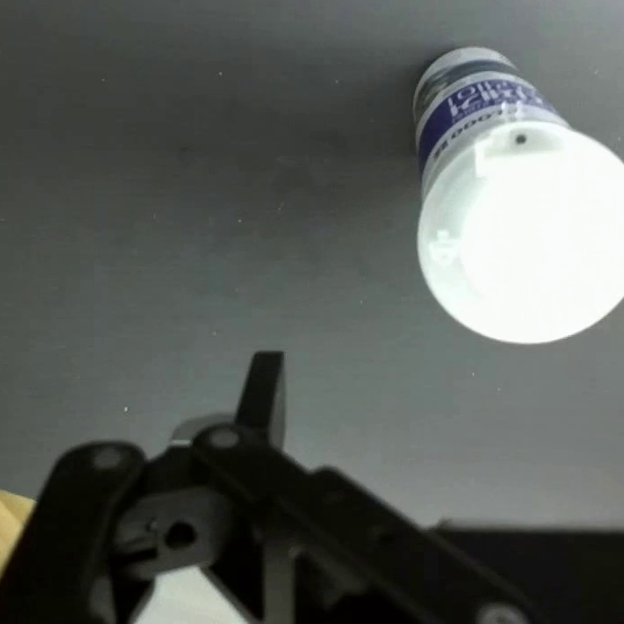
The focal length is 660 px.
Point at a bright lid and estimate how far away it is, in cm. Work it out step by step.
Position in the image: (533, 234)
Edges: (451, 315), (613, 153)
Apparent size = sqrt((613 - 451)**2 + (315 - 153)**2) = 229 px
Actual size ~ 6.0 cm
Depth = focal length * actual size / apparent size = 660 * 6.0 / 229 = 17.3 cm
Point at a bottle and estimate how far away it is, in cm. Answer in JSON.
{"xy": [481, 104], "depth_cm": 23.9}
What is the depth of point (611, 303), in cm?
18.0
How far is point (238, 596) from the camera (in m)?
0.109
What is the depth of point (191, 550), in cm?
11.5
